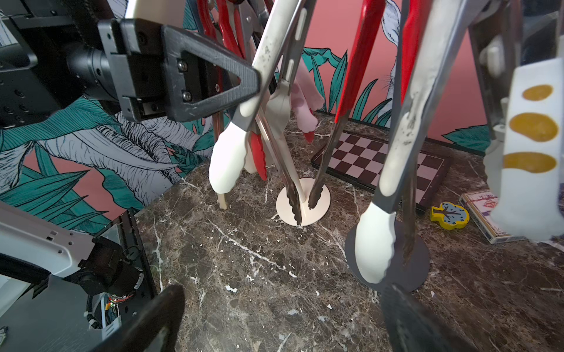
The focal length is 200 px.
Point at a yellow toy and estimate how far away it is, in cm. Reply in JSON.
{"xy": [451, 215], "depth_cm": 36.7}
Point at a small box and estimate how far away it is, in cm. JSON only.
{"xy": [478, 202], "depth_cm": 36.4}
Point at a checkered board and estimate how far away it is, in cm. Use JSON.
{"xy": [359, 153], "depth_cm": 51.4}
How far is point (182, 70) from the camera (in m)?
0.159
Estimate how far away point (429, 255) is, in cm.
35.0
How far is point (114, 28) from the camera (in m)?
0.134
